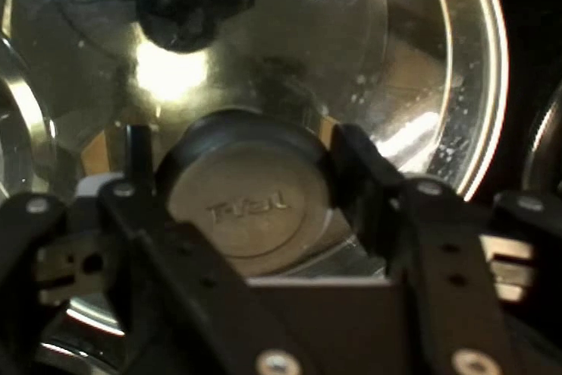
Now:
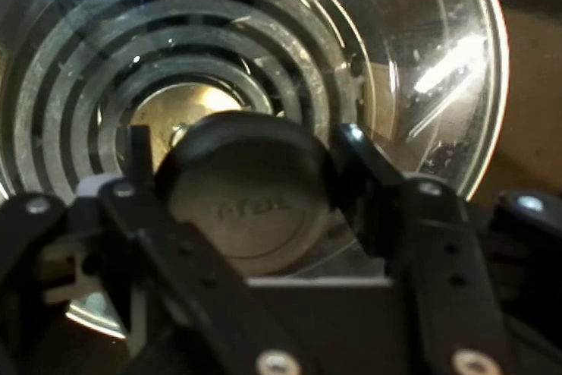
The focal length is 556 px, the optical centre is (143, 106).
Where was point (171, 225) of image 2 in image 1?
on the gripper
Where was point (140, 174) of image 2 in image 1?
on the gripper
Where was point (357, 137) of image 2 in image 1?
moved
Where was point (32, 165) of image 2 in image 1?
out of view
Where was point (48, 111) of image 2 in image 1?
out of view
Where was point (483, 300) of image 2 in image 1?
on the gripper
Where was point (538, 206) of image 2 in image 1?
on the gripper
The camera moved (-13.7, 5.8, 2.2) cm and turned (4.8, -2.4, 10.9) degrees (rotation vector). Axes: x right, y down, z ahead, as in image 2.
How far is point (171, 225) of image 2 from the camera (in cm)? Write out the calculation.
Same point in image 1: it moves with the camera, so can't triangulate
Depth ≈ 10.3 cm
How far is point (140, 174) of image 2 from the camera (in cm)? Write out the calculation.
Same point in image 1: it moves with the camera, so can't triangulate
Depth ≈ 13.3 cm
